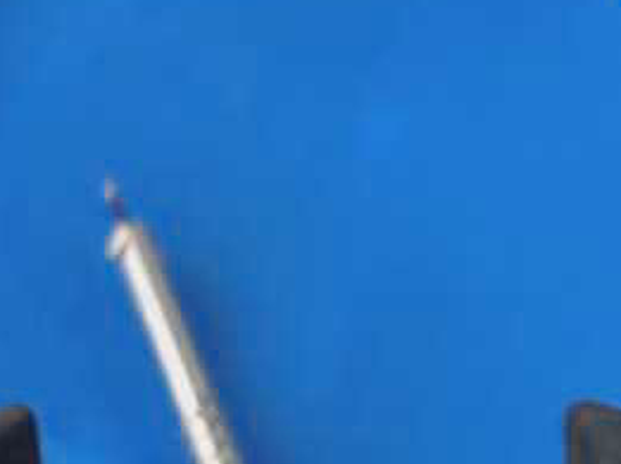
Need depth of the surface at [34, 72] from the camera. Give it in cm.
Close to 39.4 cm.

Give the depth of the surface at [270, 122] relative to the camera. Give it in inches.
About 15.2 in.

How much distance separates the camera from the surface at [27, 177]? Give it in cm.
Approximately 37.4 cm.

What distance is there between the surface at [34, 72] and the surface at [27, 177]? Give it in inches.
roughly 1.3 in

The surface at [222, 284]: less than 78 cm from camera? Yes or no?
yes

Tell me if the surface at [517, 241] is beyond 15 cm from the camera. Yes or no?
yes

